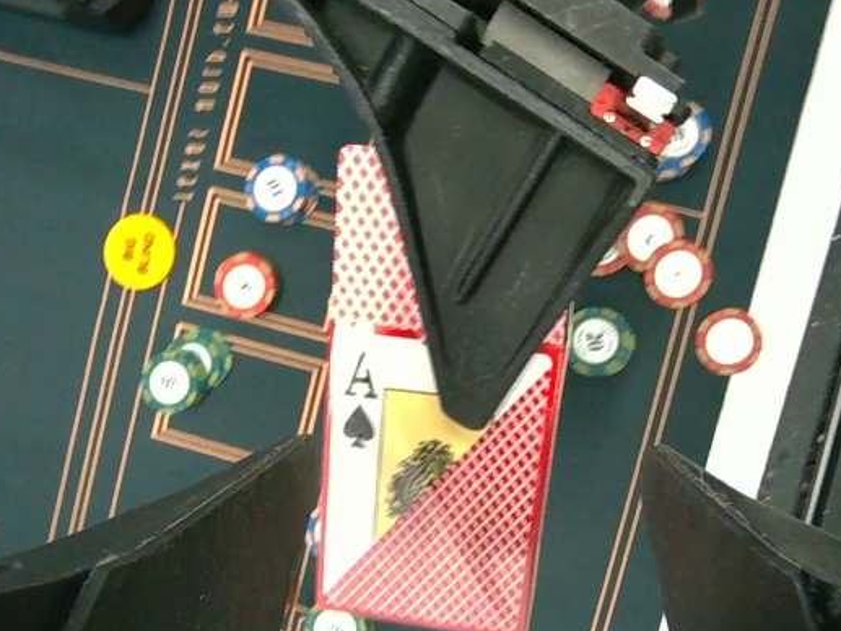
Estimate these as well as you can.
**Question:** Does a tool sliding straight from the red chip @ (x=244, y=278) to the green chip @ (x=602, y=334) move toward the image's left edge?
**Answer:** no

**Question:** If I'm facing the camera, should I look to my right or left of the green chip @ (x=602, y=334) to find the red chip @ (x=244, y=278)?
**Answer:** right

